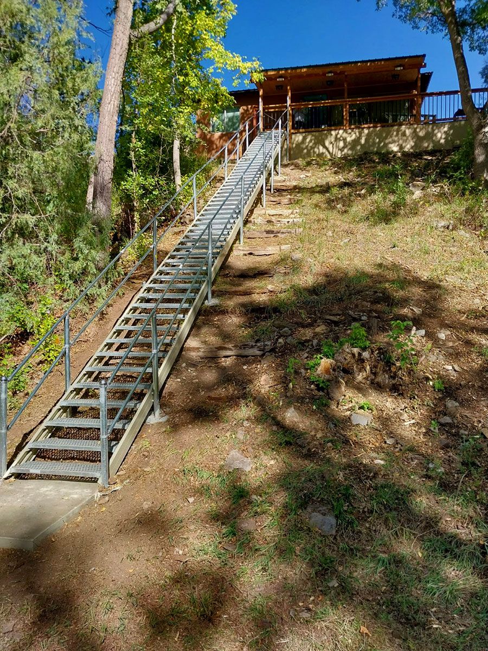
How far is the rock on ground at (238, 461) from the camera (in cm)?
433.2
